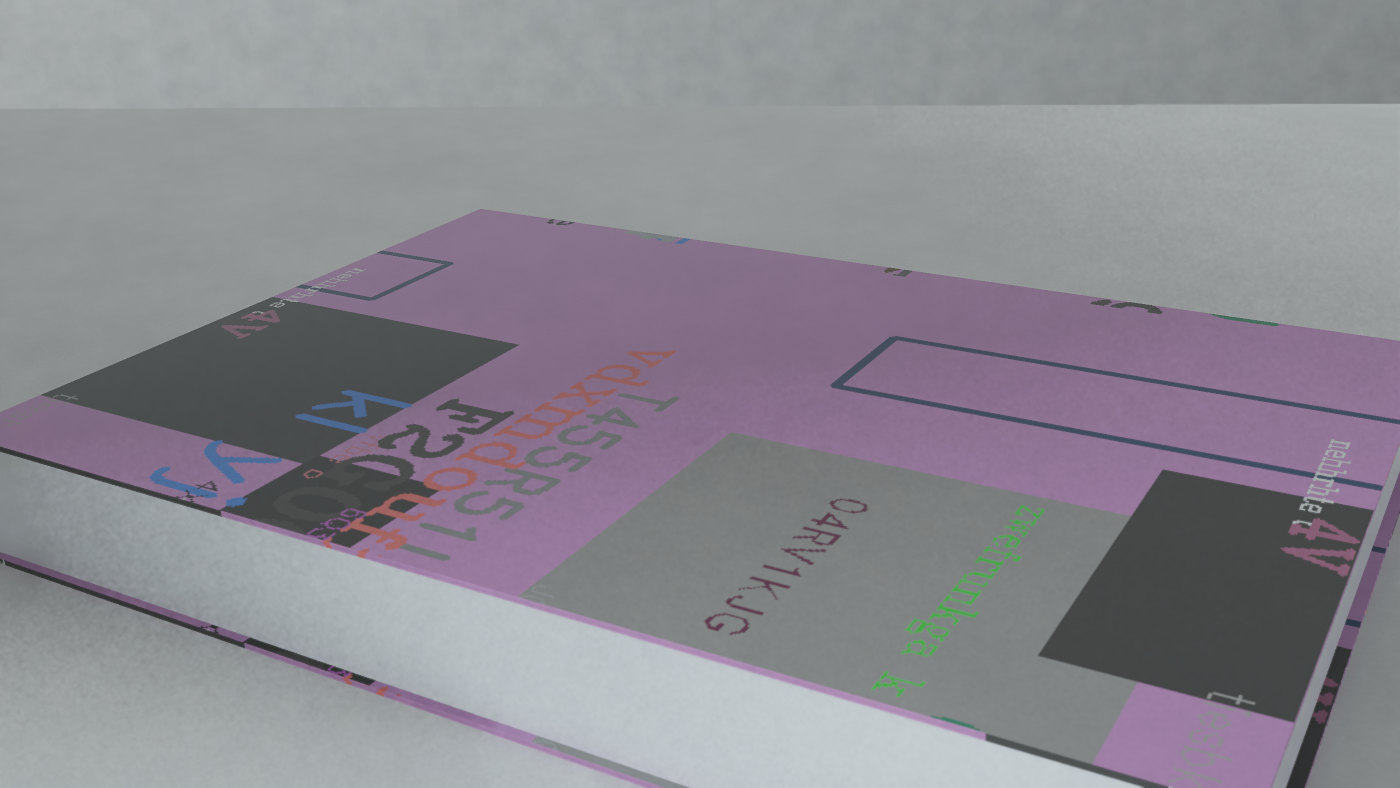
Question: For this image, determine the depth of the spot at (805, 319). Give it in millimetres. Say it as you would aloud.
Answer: two hundred seventy-six millimetres

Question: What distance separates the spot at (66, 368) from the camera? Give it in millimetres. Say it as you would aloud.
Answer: three hundred twenty-nine millimetres

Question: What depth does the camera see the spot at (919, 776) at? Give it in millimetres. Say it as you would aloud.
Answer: one hundred sixty-nine millimetres

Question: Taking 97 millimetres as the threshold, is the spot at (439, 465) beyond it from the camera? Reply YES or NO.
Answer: YES

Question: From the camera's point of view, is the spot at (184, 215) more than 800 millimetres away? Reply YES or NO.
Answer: NO

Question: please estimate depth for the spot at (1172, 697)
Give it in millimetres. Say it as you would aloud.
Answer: one hundred sixty-six millimetres

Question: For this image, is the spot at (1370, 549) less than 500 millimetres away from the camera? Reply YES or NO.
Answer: YES

